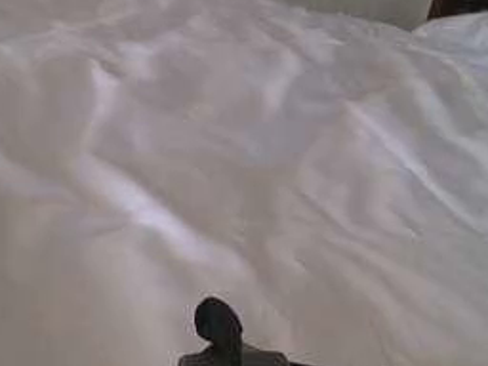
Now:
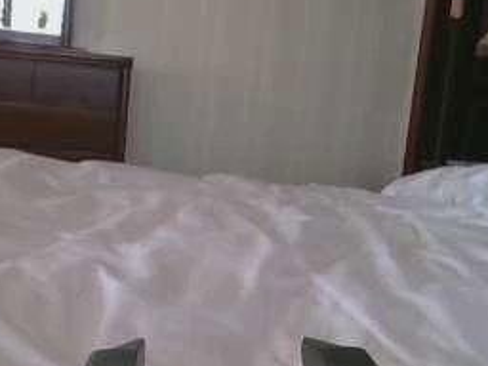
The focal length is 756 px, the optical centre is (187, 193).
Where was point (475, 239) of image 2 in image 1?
out of view
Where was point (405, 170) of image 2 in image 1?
[430, 18]
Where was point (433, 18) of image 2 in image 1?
out of view
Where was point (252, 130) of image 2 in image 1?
out of view
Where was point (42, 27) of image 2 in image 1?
out of view
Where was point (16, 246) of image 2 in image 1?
out of view
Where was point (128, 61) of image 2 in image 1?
out of view
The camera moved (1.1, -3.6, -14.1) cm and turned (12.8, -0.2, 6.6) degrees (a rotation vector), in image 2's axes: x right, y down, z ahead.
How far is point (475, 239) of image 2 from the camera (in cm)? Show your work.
In image 1: out of view, so can't triangulate
Estimated depth ≈ 129.0 cm
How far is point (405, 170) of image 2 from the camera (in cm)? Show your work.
In image 1: (430, 18)
Lens distortion: small
With the camera's turn undone = (430, 18) rotated by (-12.8, 0.2, -6.6) degrees = (414, 164)
Disparity in x = 414 - 405 = 9 px, too small to triangulate
Estimated depth ≈ 394.1 cm
